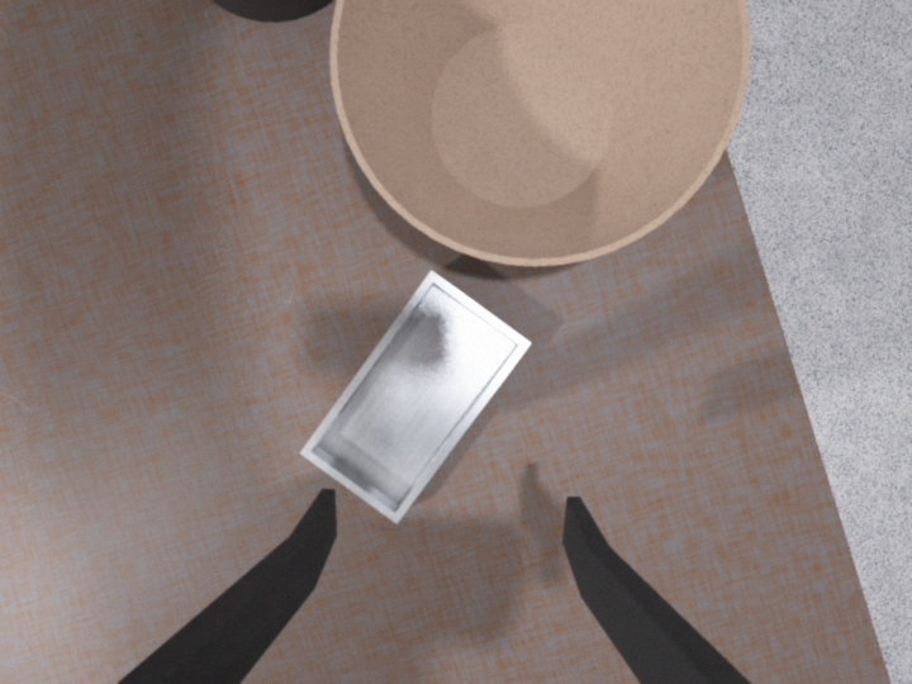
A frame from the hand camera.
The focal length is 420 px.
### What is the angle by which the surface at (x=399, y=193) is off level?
58°

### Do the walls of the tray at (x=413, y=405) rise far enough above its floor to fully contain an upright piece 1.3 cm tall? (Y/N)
N

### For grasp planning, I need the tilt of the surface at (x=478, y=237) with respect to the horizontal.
57°

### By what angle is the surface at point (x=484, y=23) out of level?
52°

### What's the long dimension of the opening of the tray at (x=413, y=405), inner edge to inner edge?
9.1 cm

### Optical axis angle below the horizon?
87°

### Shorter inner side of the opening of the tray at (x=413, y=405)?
4.5 cm

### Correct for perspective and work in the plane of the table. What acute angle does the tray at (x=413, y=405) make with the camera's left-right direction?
54°

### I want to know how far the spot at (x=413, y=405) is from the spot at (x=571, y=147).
13.3 cm

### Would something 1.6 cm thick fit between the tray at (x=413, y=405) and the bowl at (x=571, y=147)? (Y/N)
Y

